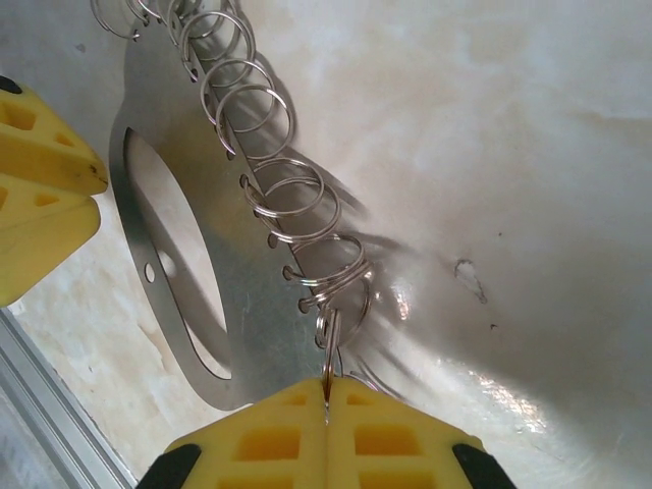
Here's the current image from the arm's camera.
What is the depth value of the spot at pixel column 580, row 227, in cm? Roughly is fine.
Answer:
9 centimetres
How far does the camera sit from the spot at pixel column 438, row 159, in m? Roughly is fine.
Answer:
0.10 metres
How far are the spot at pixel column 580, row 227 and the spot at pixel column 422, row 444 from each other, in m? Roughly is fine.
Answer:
0.06 metres
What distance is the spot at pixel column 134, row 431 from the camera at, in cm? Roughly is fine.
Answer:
20 centimetres
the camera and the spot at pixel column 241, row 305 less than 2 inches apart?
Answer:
no
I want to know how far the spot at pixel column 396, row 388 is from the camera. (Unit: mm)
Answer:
120 millimetres
